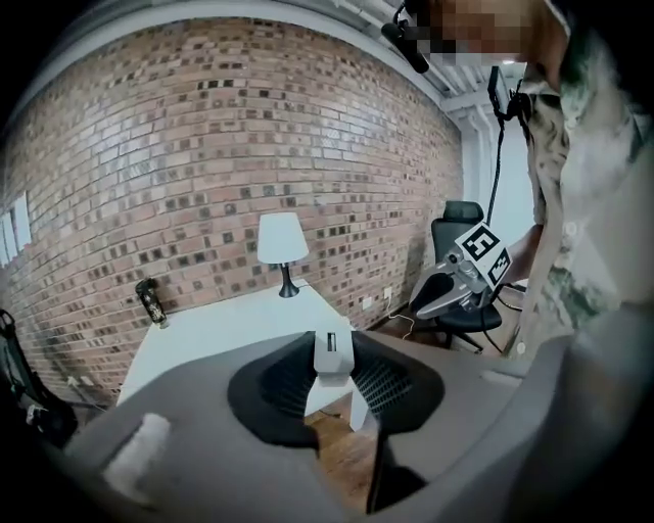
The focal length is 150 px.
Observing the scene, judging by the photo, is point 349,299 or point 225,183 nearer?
point 225,183

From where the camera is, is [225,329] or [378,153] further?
[378,153]

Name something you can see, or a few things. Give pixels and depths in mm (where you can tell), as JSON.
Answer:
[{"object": "white charger", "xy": [333, 366]}, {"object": "black office chair", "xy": [444, 234], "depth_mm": 1015}, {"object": "white lamp", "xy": [281, 245], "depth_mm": 533}]

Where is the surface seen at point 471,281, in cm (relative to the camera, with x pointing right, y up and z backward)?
(23.1, -3.6, -19.5)

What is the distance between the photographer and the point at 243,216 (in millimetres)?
586

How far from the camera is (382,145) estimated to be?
850 mm

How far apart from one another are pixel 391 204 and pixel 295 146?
0.741 m

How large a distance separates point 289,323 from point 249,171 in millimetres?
619

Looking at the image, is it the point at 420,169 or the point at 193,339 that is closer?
the point at 193,339

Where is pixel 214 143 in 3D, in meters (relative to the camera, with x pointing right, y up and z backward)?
(-0.451, 0.456, -0.437)

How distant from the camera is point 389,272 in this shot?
120.8cm

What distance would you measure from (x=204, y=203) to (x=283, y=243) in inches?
14.40

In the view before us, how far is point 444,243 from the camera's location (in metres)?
1.021

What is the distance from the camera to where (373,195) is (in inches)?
35.92

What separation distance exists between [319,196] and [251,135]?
0.416 metres

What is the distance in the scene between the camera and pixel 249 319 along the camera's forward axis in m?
0.510

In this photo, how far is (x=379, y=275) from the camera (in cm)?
114.5

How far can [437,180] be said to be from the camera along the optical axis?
1316 millimetres
